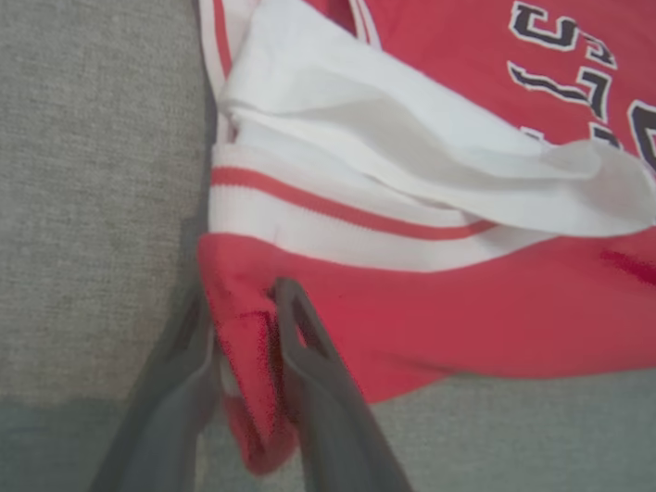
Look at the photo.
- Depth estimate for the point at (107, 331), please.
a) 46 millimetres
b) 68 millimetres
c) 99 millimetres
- c)
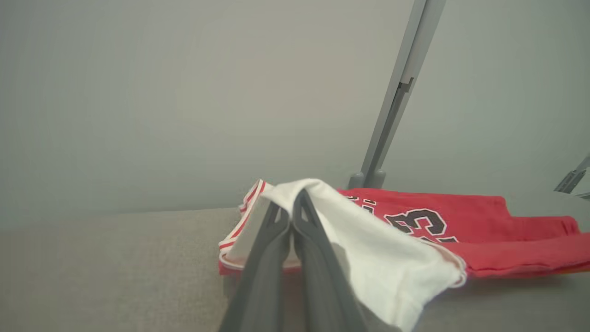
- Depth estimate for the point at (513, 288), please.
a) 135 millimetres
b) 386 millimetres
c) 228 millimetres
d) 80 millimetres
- c)
